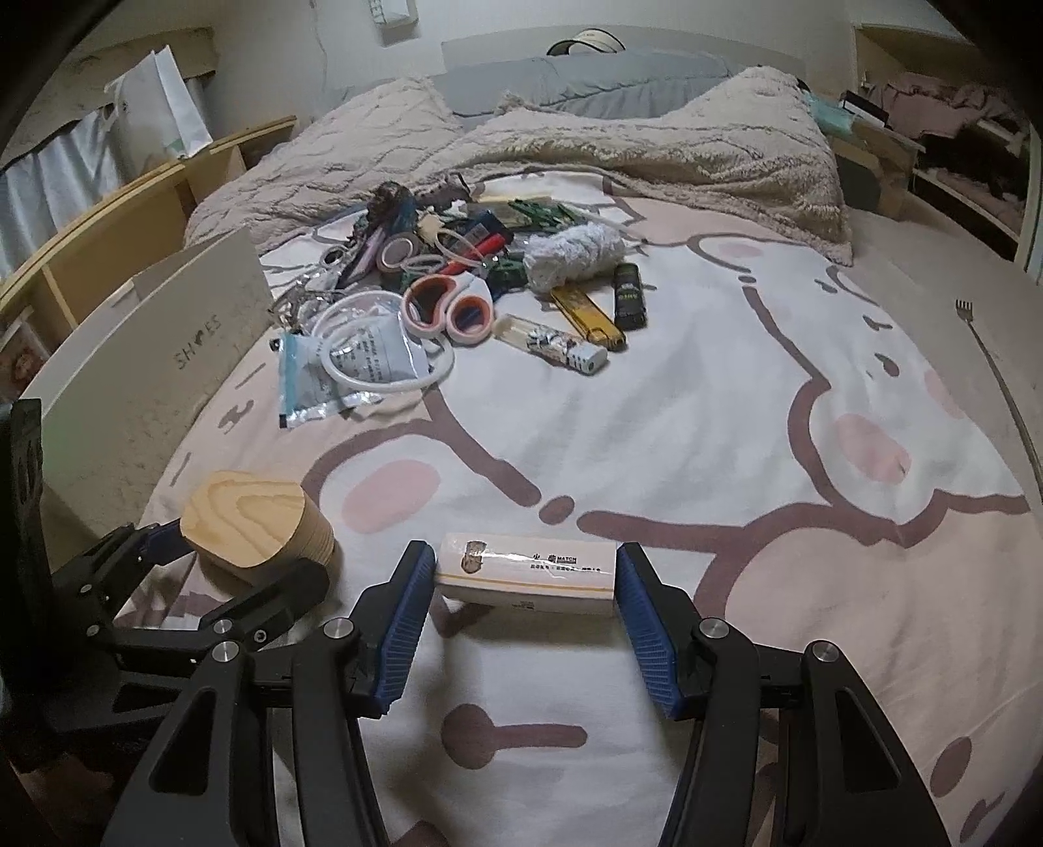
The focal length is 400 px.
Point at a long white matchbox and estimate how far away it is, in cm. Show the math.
Location: (527, 574)
Edge pixels: (525, 609), (530, 536)
Size in pixels = √((530 − 525)² + (609 − 536)²) = 73 px
Real size ≈ 2.2 cm
Distance = focal length × real size / size in pixels = 400 × 2.2 / 73 = 12.1 cm
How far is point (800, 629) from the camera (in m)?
0.10
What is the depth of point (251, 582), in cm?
12.1
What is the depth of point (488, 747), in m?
0.10
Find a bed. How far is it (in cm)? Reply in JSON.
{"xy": [717, 404], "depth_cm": 17.3}
